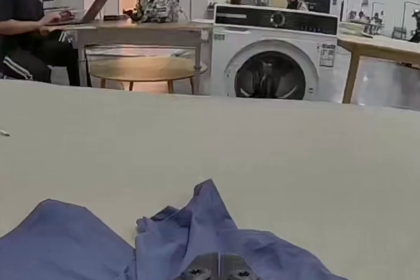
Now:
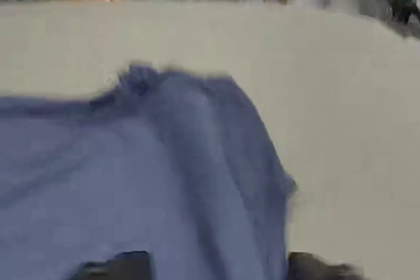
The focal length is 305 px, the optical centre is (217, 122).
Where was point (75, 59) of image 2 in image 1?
[169, 181]
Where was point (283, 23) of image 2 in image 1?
[375, 131]
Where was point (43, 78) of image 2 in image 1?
[136, 207]
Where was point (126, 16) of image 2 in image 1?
[210, 122]
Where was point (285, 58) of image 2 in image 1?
[397, 180]
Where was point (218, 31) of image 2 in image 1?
[318, 147]
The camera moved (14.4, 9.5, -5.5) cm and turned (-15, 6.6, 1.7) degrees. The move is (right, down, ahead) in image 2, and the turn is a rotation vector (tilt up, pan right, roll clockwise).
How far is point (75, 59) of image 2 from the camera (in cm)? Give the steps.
Same point in image 1: (169, 181)
Lens distortion: too large to triangulate
Depth ≈ 55.2 cm
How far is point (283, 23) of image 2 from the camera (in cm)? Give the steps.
Same point in image 1: (375, 131)
Lens distortion: too large to triangulate
Depth ≈ 81.9 cm
